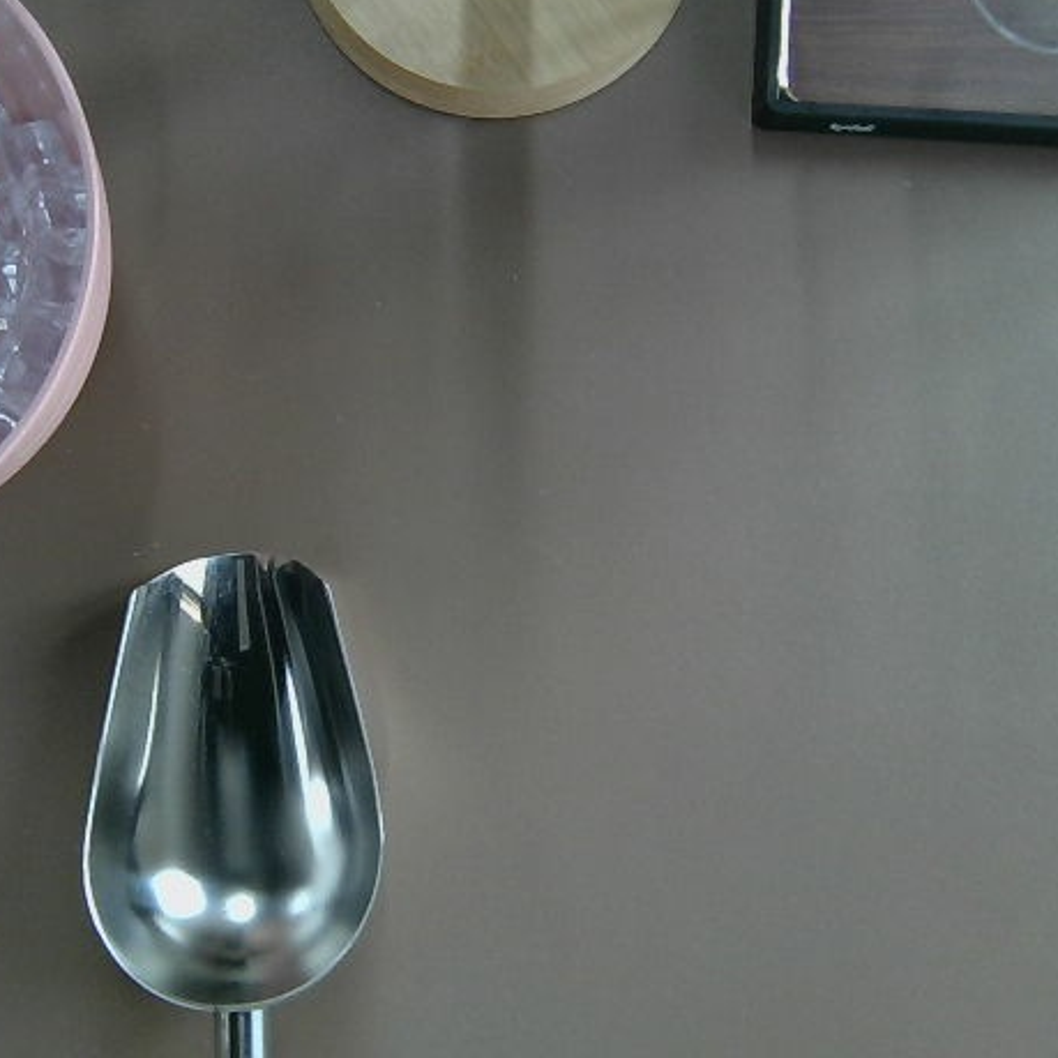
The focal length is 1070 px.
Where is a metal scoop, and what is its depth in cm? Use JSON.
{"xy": [233, 810], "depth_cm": 35.6}
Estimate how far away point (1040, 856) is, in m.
0.377
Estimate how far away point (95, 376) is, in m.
0.394
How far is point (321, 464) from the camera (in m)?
0.391
